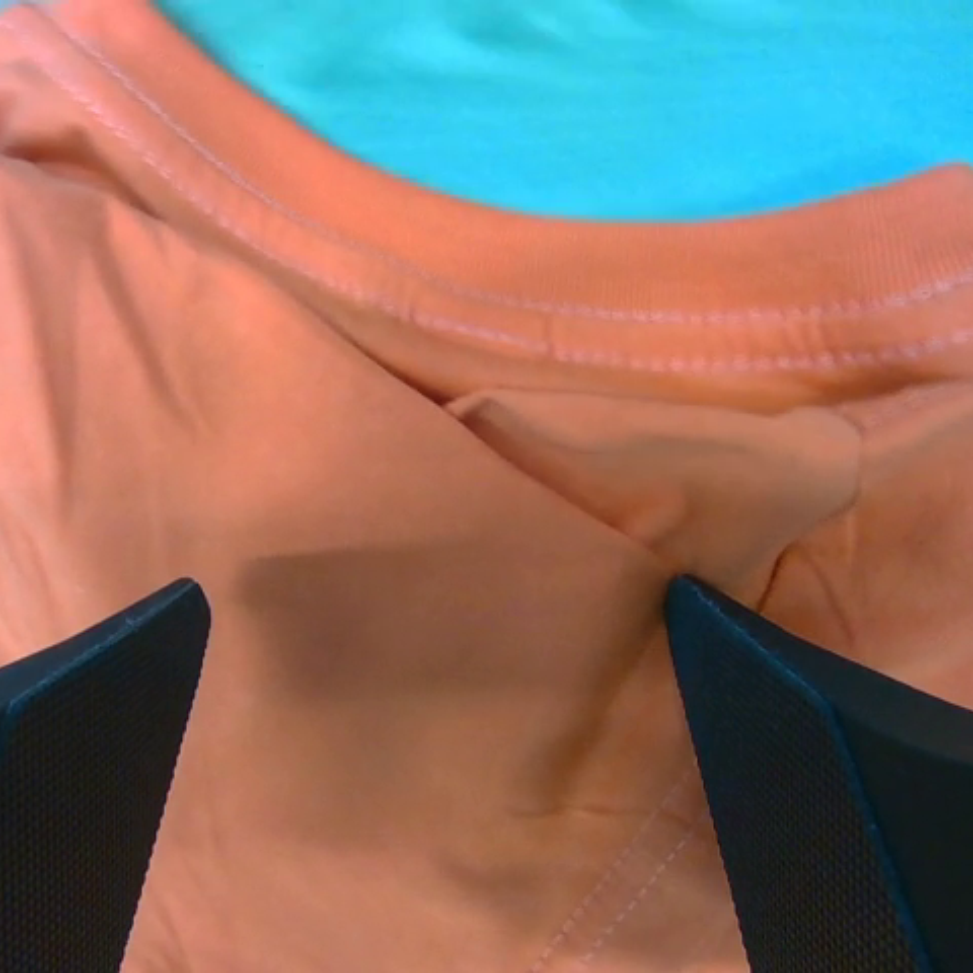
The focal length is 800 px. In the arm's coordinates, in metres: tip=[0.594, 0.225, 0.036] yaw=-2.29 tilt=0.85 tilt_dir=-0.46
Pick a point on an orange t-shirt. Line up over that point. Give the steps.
Orange t-shirt: at (432, 430)
Going straight down, the gripper lands at: (441, 589)
Error right in the image: about 0.000 m
Error up in the image: about 0.030 m
Image right, in the arm's axes = (cos(yaw), sin(yaw)) = (cos(-2.29), sin(-2.29)) = (-0.659, -0.752)
Image up, in the arm's axes = (-sin(yaw), cos(yaw)) = (0.752, -0.659)
Move = error right * image right + error up * image up = 0.000 * (-0.659, -0.752) + 0.030 * (0.752, -0.659) = (0.023, -0.020) m
Target = tip + move = (0.594, 0.225) + (0.023, -0.020) = (0.617, 0.205) m
Distance to move = sqrt(0.023^2 + (-0.020)^2) = 0.030 m
Lined up to begin with (within 0.02 m)? 0.030 >= 0.02, so no
